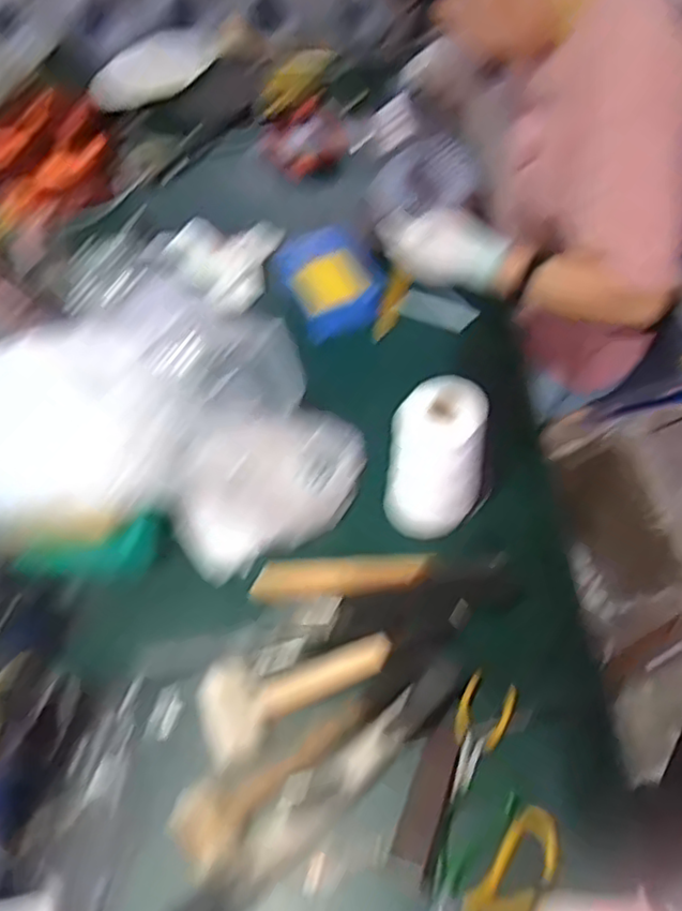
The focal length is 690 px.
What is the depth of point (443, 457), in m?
0.69
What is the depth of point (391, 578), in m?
0.72
